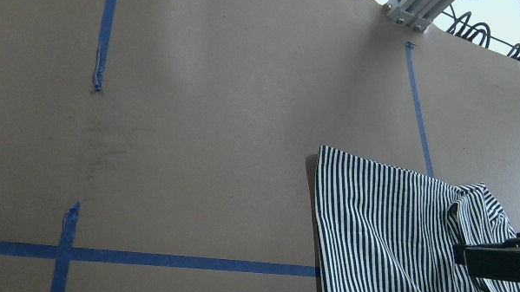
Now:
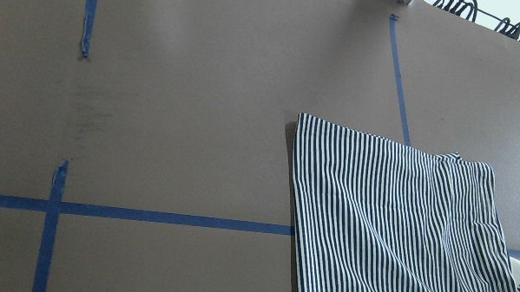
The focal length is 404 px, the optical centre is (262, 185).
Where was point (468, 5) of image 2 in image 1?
[480, 32]
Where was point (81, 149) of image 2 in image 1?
[93, 189]
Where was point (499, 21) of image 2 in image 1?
[511, 47]
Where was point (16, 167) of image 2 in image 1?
[23, 211]
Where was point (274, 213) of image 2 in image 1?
[298, 253]
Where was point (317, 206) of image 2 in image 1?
[342, 244]
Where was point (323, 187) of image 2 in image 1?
[348, 224]
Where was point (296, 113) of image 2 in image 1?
[317, 145]
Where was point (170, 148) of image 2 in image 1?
[188, 186]
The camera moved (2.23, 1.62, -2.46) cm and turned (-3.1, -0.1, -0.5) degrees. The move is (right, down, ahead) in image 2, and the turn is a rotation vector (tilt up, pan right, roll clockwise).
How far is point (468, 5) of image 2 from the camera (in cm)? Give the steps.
Same point in image 1: (480, 32)
Lens distortion: small
Corrected for the turn = (480, 32) rotated by (3.1, 0.1, 0.5) degrees = (487, 8)
Shift in x = 487 - 468 = 19 px
Pixels from centre = 487 - 262 = 225 px
Depth = (focal length × move right - pixels from centre × move ahead) / shift = (404 × 2.23 - 225 × (-2.46)) / 19 = (900.92 - (-553.5)) / 19 = 1454.42 / 19 = 76.5 cm
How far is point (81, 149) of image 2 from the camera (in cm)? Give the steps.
Same point in image 1: (93, 189)
Lens distortion: small
Corrected for the turn = (93, 189) rotated by (3.1, 0.1, 0.5) degrees = (94, 166)
Shift in y = 166 - 149 = 17 px
Pixels from centre = 166 - 185 = -19 px
Depth = (focal length × move down - pixels from centre × move ahead) / shift = (404 × 1.62 - (-19) × (-2.46)) / 17 = (654.48 - 46.74) / 17 = 607.74 / 17 = 35.7 cm
